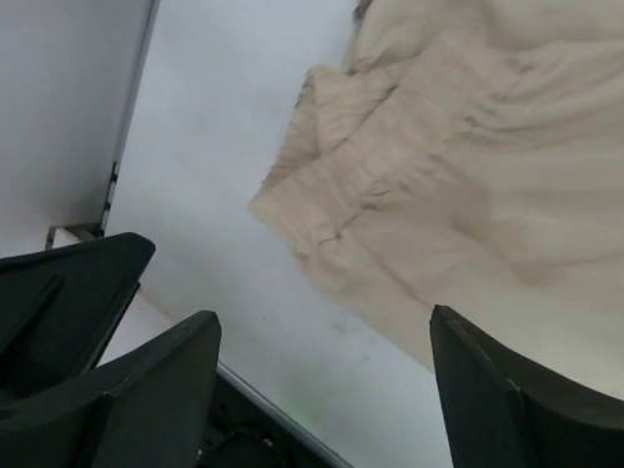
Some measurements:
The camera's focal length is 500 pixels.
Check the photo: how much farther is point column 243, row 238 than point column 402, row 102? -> Approximately 7.7 centimeters
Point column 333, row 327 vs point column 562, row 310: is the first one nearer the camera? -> Nope
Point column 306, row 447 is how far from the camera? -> Approximately 36.3 centimeters
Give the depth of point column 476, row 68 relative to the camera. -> Approximately 27.6 centimeters
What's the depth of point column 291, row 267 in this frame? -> Approximately 35.8 centimeters
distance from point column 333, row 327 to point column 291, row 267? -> Approximately 5.3 centimeters
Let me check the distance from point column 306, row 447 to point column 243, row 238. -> Approximately 16.3 centimeters
